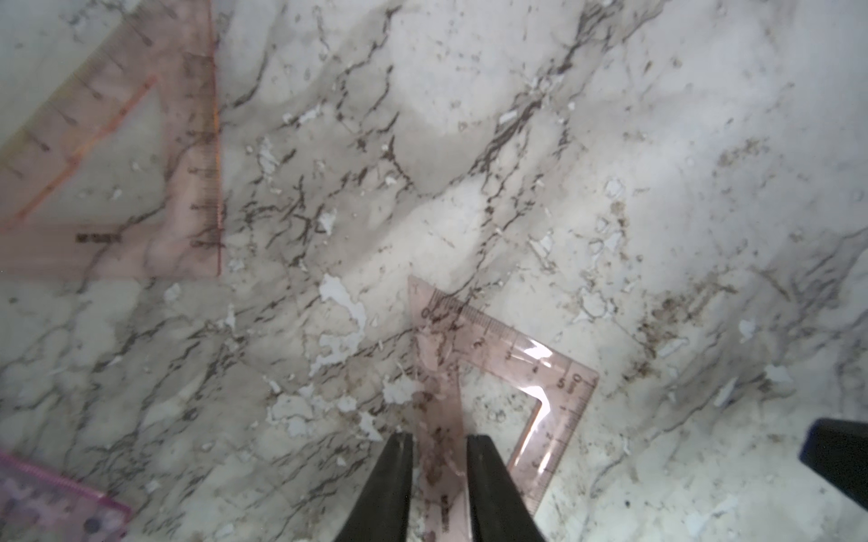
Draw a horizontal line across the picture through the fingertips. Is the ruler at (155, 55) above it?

yes

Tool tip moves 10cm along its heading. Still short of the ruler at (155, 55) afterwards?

no

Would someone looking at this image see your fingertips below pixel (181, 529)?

no

